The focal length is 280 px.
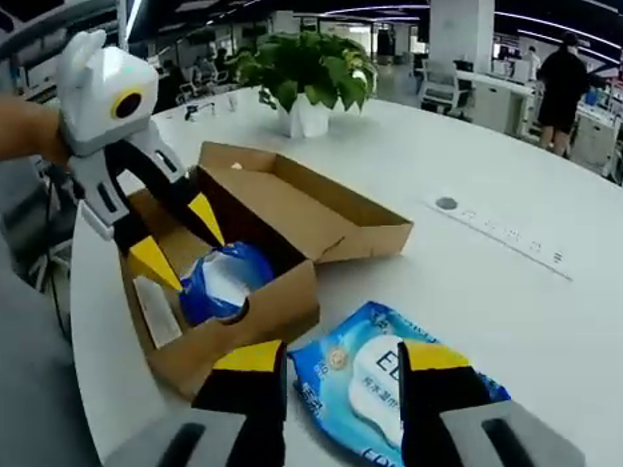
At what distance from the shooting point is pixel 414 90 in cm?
402.6

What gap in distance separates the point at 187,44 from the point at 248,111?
6.018m

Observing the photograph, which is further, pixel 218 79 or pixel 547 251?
pixel 218 79

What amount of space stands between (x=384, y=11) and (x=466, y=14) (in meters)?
2.006

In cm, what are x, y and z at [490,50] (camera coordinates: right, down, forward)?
(339.8, -359.2, 378.2)

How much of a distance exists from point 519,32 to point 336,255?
7101 millimetres

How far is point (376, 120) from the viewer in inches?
32.96

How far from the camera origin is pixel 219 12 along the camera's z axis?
477.5 cm

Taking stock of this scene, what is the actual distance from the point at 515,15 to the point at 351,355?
22.636ft

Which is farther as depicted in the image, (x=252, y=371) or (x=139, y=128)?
(x=139, y=128)

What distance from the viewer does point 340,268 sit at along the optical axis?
1.121 feet

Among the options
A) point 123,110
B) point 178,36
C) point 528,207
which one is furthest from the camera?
point 178,36

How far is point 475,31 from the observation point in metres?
3.421

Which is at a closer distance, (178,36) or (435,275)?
(435,275)

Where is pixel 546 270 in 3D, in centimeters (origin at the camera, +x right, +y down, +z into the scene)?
(32.4, 5.7, 28.9)

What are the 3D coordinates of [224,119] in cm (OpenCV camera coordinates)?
(-34.9, -44.0, 100.4)

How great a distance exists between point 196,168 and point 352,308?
314 mm

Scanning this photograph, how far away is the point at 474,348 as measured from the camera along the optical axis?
0.230 meters

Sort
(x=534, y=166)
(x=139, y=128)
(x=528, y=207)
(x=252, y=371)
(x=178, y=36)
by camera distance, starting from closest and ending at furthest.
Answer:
1. (x=252, y=371)
2. (x=139, y=128)
3. (x=528, y=207)
4. (x=534, y=166)
5. (x=178, y=36)

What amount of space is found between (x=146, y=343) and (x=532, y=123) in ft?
10.161

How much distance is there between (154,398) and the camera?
0.212 metres

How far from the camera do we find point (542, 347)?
20.7 cm

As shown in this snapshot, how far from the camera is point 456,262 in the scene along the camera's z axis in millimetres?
329
